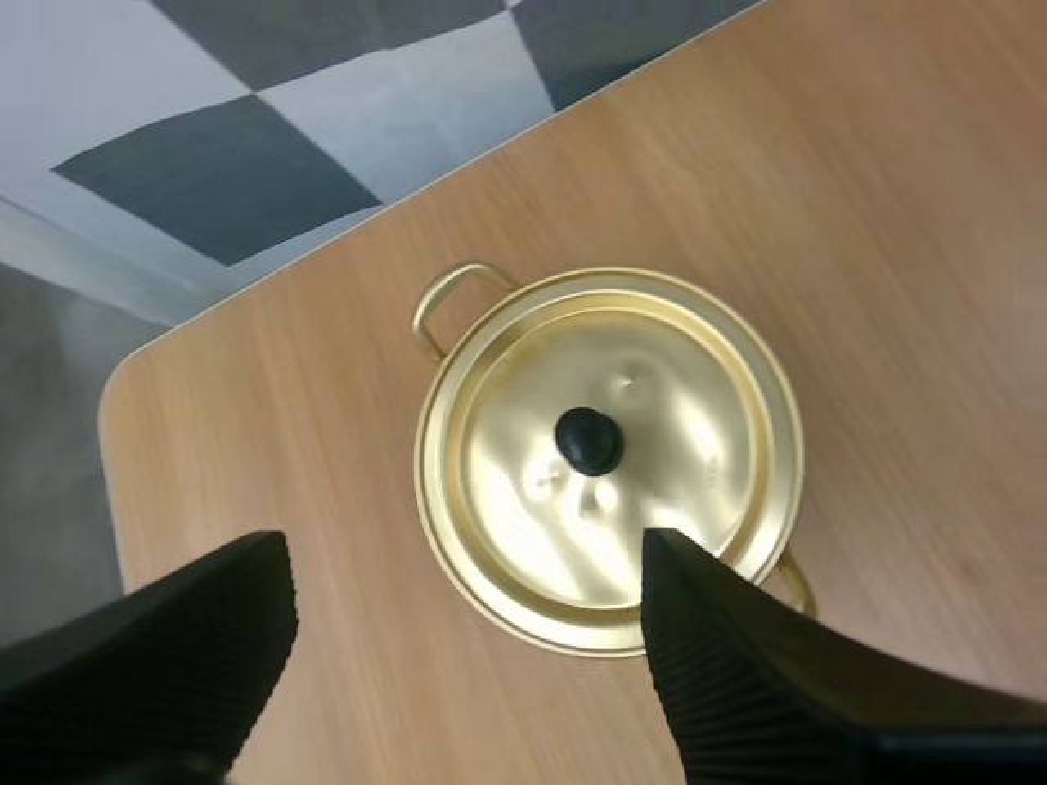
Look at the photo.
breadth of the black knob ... 3.0 cm.
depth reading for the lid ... 28.4 cm.
